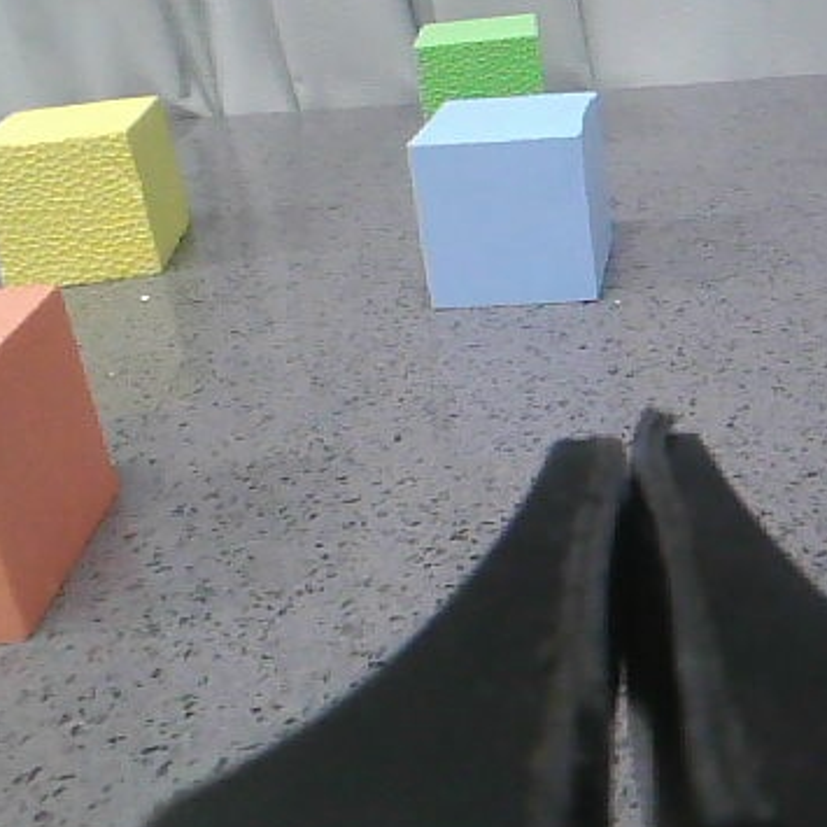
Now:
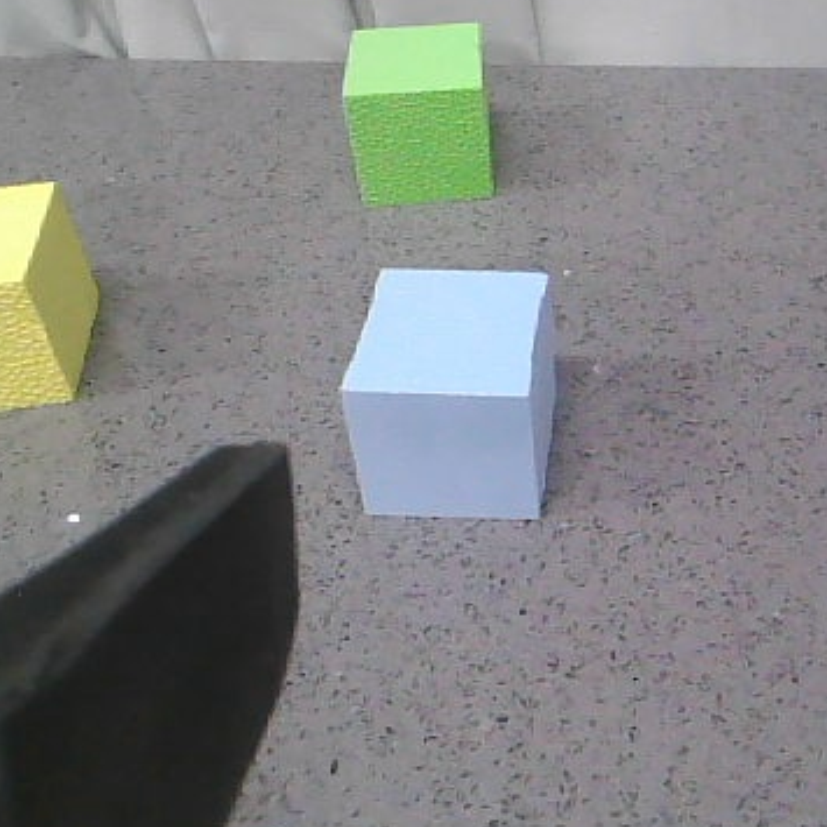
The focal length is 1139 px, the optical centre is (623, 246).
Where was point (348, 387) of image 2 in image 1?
[414, 143]
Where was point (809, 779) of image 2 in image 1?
out of view
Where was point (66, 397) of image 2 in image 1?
[154, 268]
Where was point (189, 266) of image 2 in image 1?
[272, 204]
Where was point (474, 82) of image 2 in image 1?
[530, 34]
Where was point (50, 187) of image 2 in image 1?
[154, 97]
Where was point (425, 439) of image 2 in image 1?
[485, 199]
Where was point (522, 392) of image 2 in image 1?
[574, 135]
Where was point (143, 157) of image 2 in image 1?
[234, 158]
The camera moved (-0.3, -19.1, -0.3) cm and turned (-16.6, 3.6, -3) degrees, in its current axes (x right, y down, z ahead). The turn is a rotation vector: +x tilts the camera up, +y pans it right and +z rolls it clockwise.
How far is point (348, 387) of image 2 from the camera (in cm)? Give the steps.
Match in image 1: (414, 143)
Lens distortion: small
With the camera's turn undone = (414, 143) rotated by (16.6, -3.6, 3) degrees = (335, -227)
Disparity in y = -227 - 387 = -614 px
Pixels from centre = -227 - 246 = -473 px
Depth = (focal length × move down - pixels from centre × move ahead) / disparity = (1139 × (-19.1) - (-473) × (-0.3)) / (-614) = (-21754.9 - 141.9) / (-614) = -21896.8 / (-614) = 35.7 cm
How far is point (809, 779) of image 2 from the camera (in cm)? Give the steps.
Match in image 1: out of view, so can't triangulate
Depth by eye ≈ 31.9 cm
